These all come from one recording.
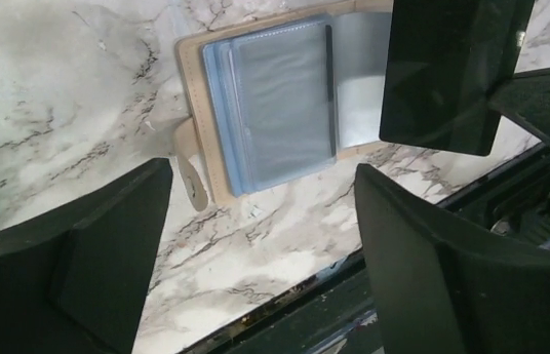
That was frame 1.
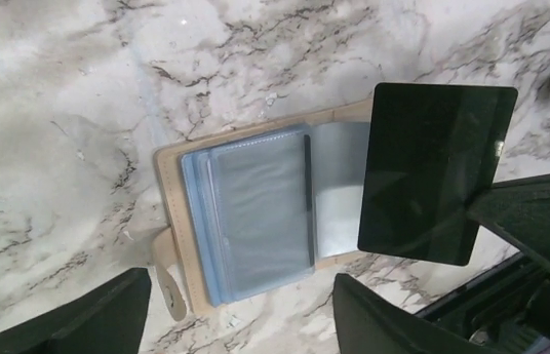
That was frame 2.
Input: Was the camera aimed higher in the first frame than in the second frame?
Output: no
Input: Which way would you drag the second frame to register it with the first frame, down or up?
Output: up
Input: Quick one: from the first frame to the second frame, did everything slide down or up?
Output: down
